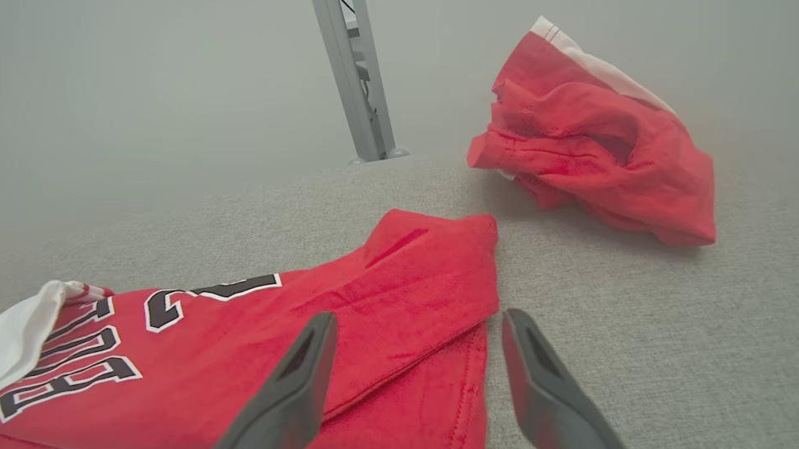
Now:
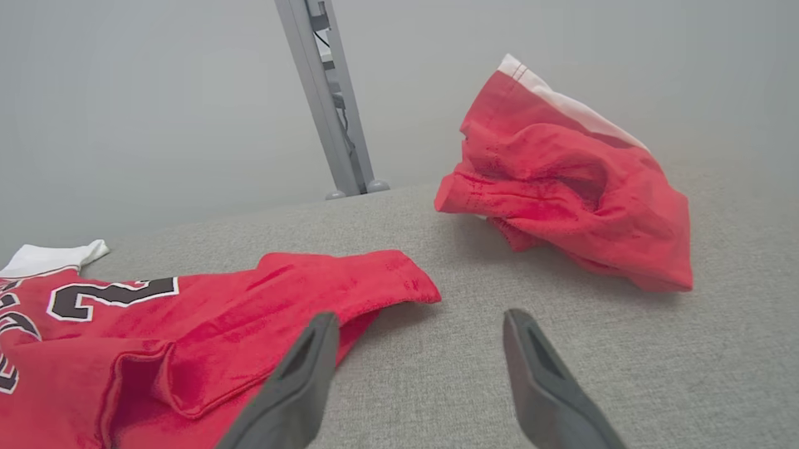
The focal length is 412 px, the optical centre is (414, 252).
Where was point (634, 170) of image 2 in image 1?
[664, 128]
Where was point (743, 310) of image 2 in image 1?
[763, 265]
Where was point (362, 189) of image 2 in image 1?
[382, 154]
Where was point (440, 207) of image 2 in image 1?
[474, 163]
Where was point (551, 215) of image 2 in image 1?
[581, 170]
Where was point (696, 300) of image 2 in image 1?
[717, 254]
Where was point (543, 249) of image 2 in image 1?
[570, 207]
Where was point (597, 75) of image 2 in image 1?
[624, 42]
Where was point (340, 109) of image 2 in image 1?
[363, 80]
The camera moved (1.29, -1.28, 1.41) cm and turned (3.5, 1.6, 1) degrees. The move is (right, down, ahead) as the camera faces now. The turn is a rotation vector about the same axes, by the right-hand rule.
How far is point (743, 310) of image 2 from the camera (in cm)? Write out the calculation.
Same point in image 1: (763, 265)
Lens distortion: too large to triangulate
Estimated depth ≈ 20.5 cm
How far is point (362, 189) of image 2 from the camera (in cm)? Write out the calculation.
Same point in image 1: (382, 154)
Lens distortion: small
Corrected for the turn = (382, 154) rotated by (-3.5, -1.6, -1) degrees = (369, 181)
Shift in y = 181 - 189 = -8 px, too small to triangulate
Estimated depth ≈ 70.5 cm
